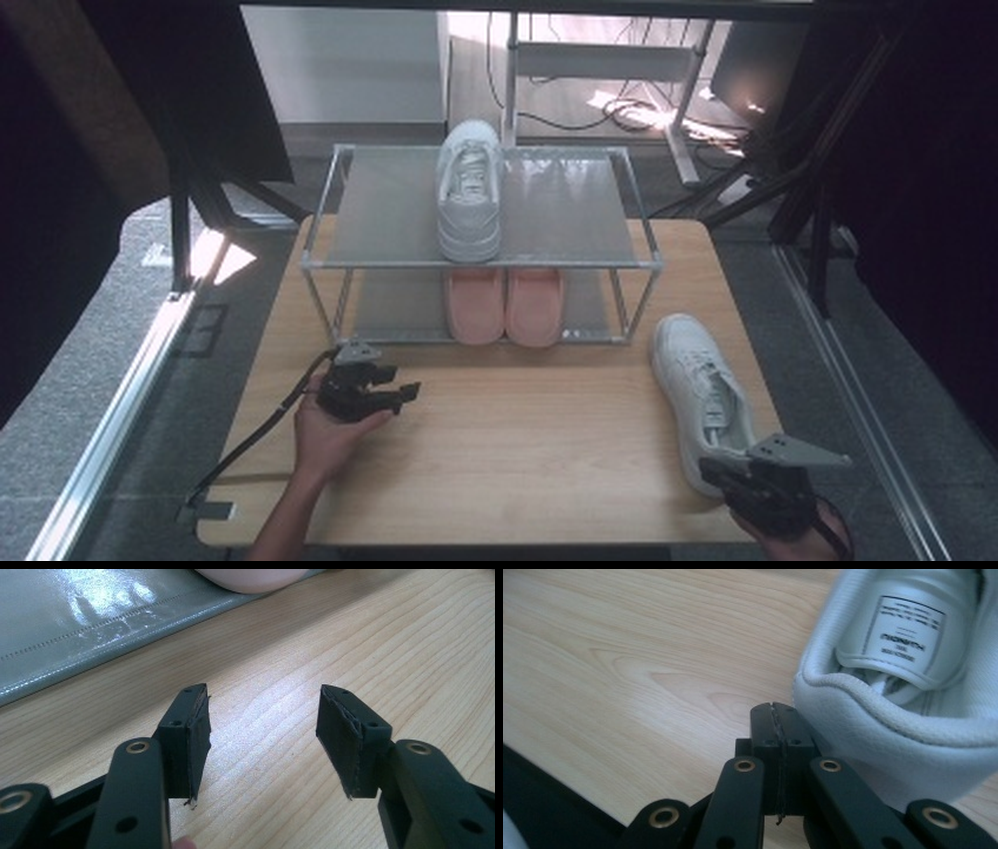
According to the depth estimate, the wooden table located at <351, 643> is 200 mm from the camera.
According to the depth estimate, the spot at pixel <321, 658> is 187 mm from the camera.
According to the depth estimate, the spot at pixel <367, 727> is 75 mm from the camera.
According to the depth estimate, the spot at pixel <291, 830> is 127 mm from the camera.
